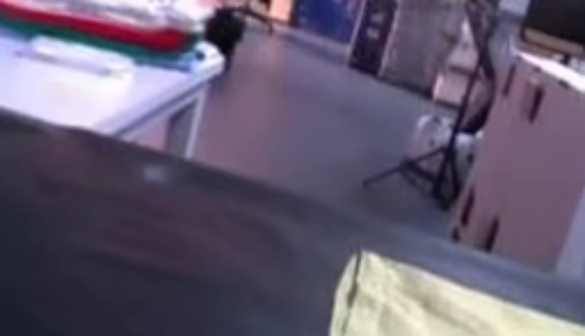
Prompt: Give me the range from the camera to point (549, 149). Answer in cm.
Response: 144.3 cm

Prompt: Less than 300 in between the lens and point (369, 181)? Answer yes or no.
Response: yes

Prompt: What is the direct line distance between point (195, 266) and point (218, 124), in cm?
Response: 351.6 cm

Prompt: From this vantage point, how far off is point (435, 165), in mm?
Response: 4044 mm

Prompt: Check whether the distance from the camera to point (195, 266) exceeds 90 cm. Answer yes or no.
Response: no

